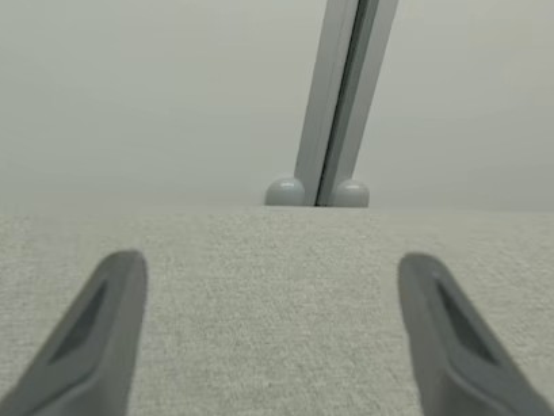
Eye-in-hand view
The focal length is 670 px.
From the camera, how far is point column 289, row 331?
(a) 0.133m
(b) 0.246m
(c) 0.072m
(b) 0.246m

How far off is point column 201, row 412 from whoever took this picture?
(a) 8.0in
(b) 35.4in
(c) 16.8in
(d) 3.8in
(a) 8.0in

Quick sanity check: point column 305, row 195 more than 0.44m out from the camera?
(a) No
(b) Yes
(b) Yes

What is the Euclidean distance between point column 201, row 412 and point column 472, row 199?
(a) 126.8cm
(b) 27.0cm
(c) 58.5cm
(c) 58.5cm

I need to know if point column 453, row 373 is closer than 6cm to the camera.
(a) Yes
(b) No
(b) No

